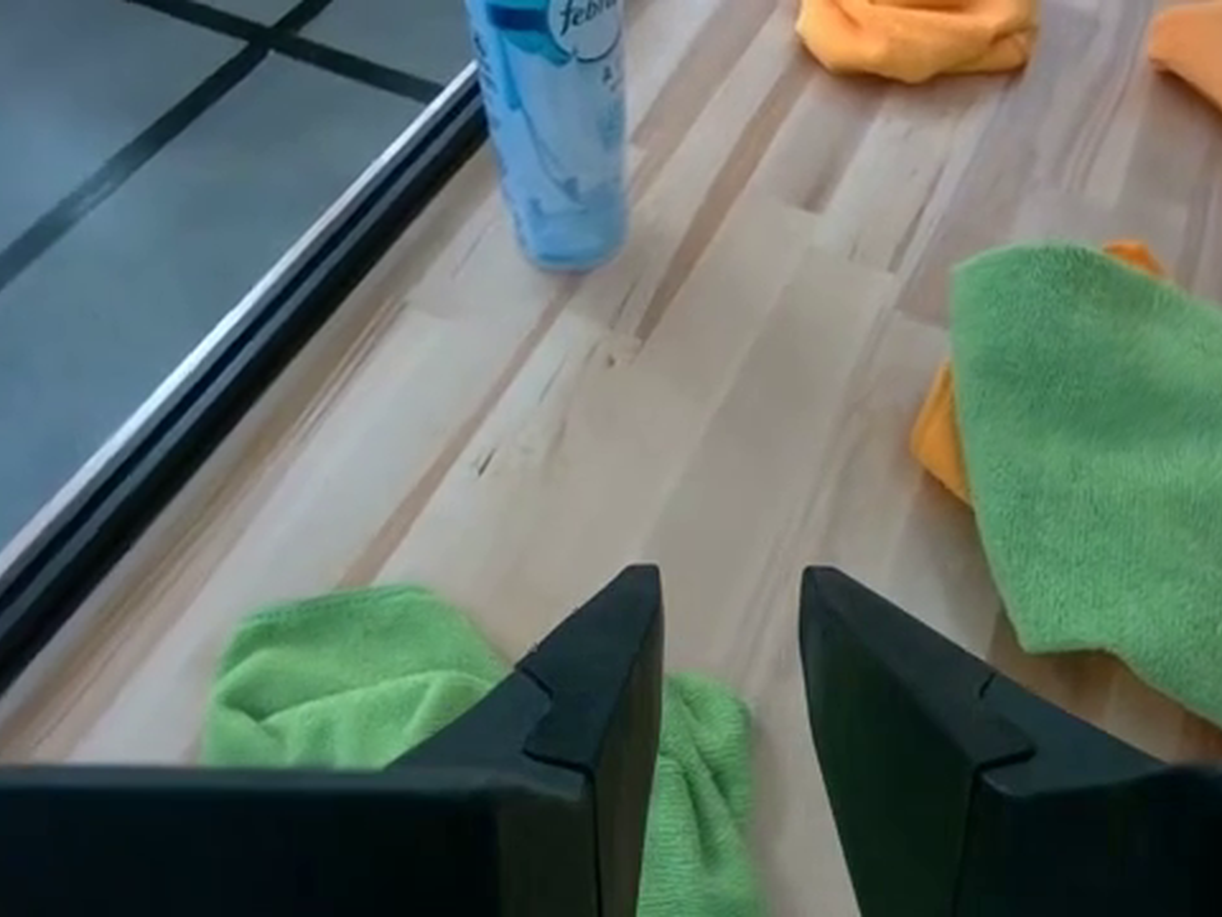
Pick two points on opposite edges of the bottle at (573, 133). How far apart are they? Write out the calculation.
True span ≈ 5.5 cm
Edge pixels: (493, 135), (625, 132)
Apparent span = √((625 − 493)² + (135 − 132)²) = 132 px
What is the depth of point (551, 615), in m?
0.315
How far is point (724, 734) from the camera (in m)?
0.278
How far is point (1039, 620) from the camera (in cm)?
27.8
